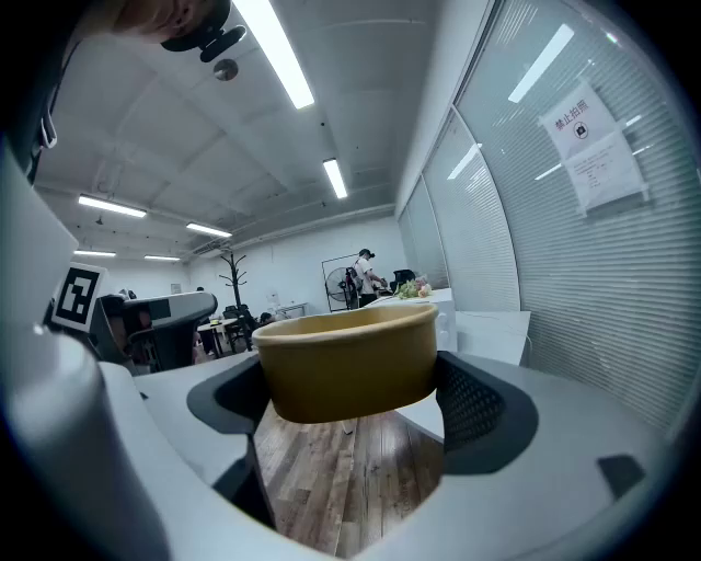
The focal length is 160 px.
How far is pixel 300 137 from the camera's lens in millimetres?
2520

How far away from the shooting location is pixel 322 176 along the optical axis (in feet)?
12.583

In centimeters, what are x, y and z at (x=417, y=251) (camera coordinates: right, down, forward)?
(137.0, -53.7, 324.9)

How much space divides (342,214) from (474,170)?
11.781 ft

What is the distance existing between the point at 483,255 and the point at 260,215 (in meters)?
5.799

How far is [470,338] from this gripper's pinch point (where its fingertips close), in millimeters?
936

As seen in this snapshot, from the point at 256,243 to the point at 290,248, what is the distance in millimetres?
1390

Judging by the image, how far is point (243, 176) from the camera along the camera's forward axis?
314.2 cm

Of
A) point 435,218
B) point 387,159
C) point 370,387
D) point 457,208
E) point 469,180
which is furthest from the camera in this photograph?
point 387,159

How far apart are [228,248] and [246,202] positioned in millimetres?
2051

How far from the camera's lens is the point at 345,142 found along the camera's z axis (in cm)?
278.0

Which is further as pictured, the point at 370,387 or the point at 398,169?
the point at 398,169

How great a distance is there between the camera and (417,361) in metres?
0.077

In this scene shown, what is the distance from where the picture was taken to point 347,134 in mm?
2542

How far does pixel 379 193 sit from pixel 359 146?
1.605 metres

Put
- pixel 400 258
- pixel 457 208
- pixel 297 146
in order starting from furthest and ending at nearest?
pixel 400 258, pixel 297 146, pixel 457 208

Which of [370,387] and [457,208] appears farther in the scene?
[457,208]

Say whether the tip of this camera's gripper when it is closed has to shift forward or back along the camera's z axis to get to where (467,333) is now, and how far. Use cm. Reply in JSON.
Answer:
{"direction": "forward", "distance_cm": 69.5}

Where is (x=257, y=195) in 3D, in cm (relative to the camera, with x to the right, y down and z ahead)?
(-260.5, -228.9, 399.2)

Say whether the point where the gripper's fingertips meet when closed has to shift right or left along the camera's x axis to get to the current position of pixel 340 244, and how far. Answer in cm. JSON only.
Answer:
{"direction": "left", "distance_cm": 32.5}

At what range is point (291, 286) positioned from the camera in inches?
199.77

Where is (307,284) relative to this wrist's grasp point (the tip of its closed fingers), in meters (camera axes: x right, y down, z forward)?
(-1.351, 0.157, 4.891)

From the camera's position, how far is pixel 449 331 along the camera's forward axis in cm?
66.2

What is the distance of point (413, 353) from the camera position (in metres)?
0.076

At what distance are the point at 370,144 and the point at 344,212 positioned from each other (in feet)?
6.475

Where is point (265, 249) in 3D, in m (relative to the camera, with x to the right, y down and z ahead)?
(-2.905, -0.959, 5.210)
